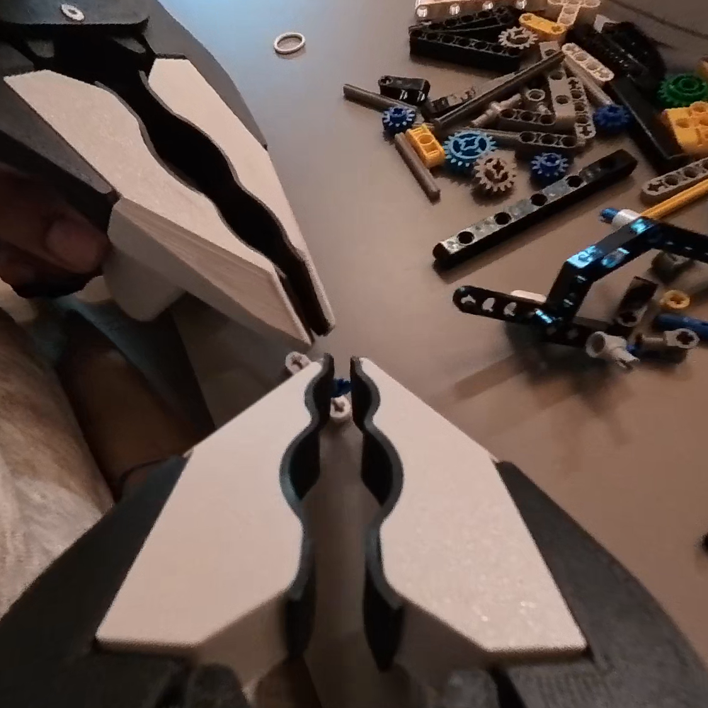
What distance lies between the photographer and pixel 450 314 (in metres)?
0.18

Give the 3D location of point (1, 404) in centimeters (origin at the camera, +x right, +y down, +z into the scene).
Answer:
(-11.6, 1.8, 16.4)

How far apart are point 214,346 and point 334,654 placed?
0.369 feet

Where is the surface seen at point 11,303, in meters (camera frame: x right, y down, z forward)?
(-0.157, -0.021, 0.233)

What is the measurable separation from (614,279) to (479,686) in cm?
16.4

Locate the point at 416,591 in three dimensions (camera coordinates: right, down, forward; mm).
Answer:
(9, 33, 67)

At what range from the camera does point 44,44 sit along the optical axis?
148 millimetres

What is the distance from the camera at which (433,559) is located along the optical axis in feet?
0.24

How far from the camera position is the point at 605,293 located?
18.2cm

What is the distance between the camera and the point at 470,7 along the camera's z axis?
10.84 inches

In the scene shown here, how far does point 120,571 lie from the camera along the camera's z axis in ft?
0.23

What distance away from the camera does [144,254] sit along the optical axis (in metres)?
0.14

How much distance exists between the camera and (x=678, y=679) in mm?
57

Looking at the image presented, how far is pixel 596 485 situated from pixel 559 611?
0.09m

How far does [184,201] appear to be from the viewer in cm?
14.5

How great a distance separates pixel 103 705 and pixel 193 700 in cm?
1.0
